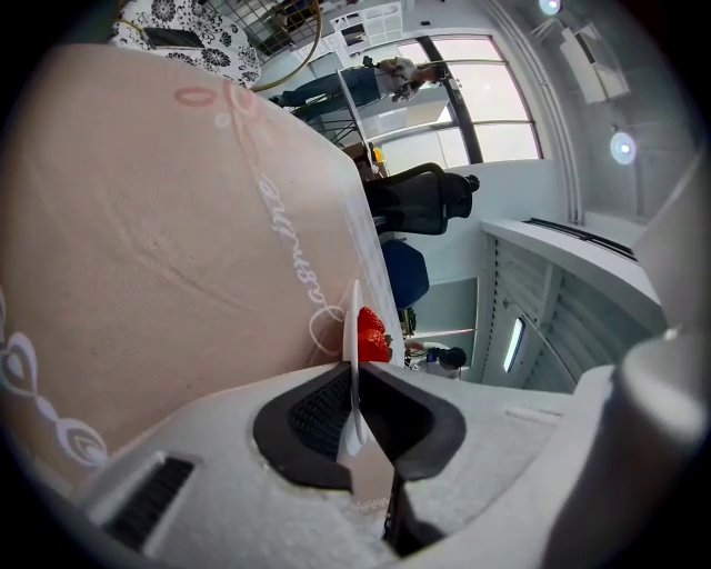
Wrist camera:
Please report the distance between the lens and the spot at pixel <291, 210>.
around 0.13 m
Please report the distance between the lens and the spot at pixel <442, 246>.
around 3.31 m
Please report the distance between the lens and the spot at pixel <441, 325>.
around 4.18 m
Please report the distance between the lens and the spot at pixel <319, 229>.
around 0.17 m
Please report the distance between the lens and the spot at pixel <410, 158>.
around 2.99 m
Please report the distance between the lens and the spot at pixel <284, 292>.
around 0.11 m
